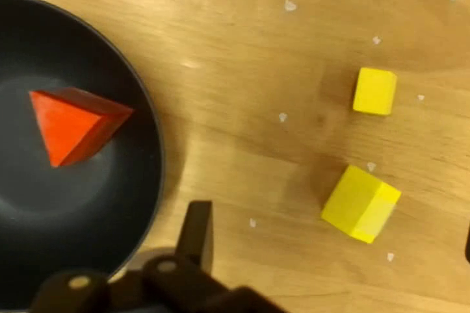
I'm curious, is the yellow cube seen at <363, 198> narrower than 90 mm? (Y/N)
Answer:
Y.
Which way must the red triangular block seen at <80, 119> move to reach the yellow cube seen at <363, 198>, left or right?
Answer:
right
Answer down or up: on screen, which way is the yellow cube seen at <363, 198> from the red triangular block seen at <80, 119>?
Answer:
down
